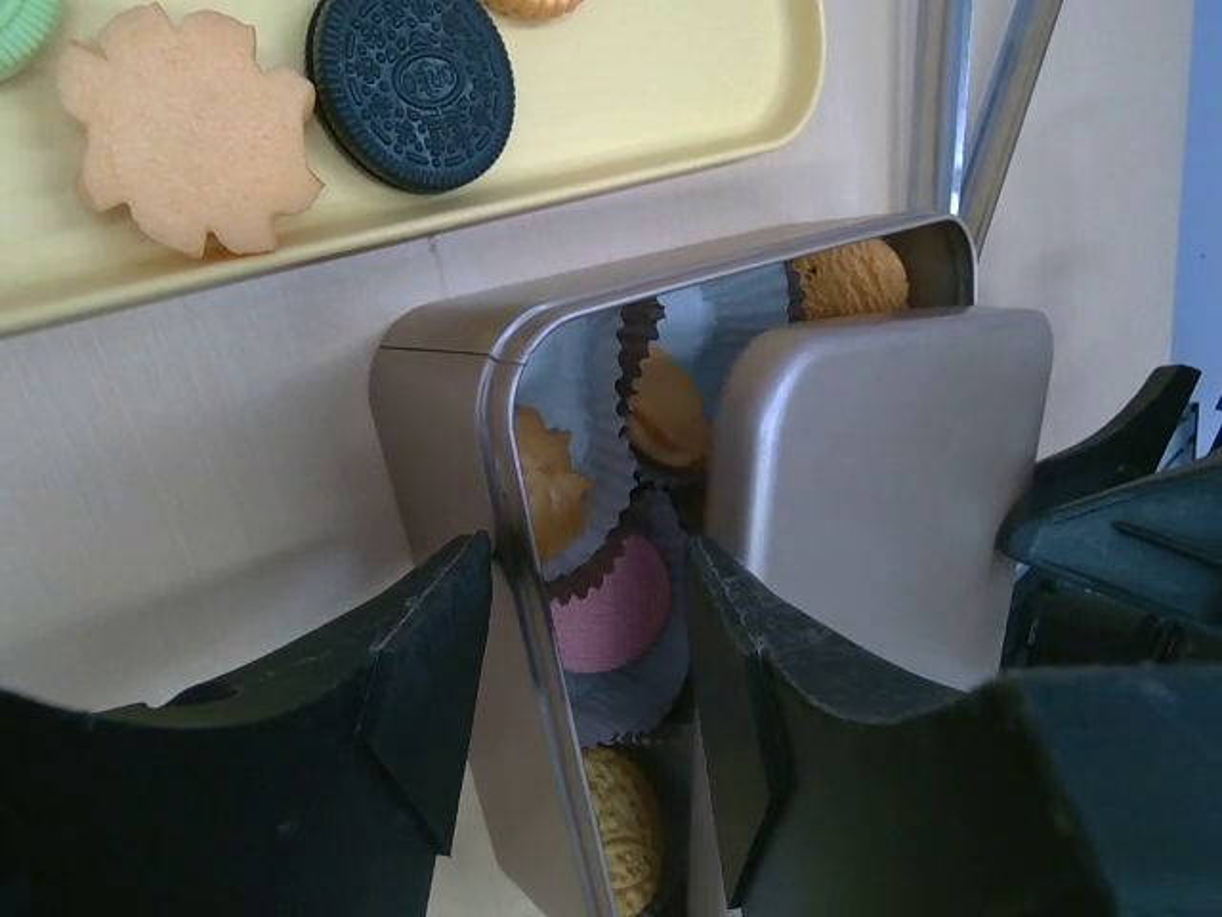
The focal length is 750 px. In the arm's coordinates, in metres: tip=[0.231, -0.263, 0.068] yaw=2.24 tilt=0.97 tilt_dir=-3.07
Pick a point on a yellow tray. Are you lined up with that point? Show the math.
Yellow tray: pixel (638, 90)
Where the gripper would land if it went straight down: (448, 508)
Gap right in the picture ≈ 0.060 m
Gap up in the picture ≈ 0.114 m
Picture right, in the arm's axes = (cos(yaw), sin(yaw)) = (cos(2.24), sin(2.24)) = (-0.620, 0.784)
Picture up, in the arm's axes = (-sin(yaw), cos(yaw)) = (-0.784, -0.620)
Move = gap right × picture right + gap up × picture up = 0.060 × (-0.620, 0.784) + 0.114 × (-0.784, -0.620) = (-0.127, -0.024) m
Target = tip + move = (0.231, -0.263) + (-0.127, -0.024) = (0.104, -0.287) m
Length of the move = √((-0.127)² + (-0.024)²) = 0.129 m
Lined up (within 0.02 m)? 0.129 ≥ 0.02, so no
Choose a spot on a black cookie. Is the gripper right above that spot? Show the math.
Black cookie: pixel (409, 75)
Where the gripper would land if it went straight down: (448, 508)
Gap right in the picture ≈ -0.016 m
Gap up in the picture ≈ 0.098 m
Picture right, in the arm's axes = (cos(yaw), sin(yaw)) = (cos(2.24), sin(2.24)) = (-0.620, 0.784)
Picture up, in the arm's axes = (-sin(yaw), cos(yaw)) = (-0.784, -0.620)
Move = gap right × picture right + gap up × picture up = -0.016 × (-0.620, 0.784) + 0.098 × (-0.784, -0.620) = (-0.067, -0.073) m
Target = tip + move = (0.231, -0.263) + (-0.067, -0.073) = (0.164, -0.336) m
Length of the move = √((-0.067)² + (-0.073)²) = 0.099 m
Lined up (within 0.02 m)? 0.099 ≥ 0.02, so no
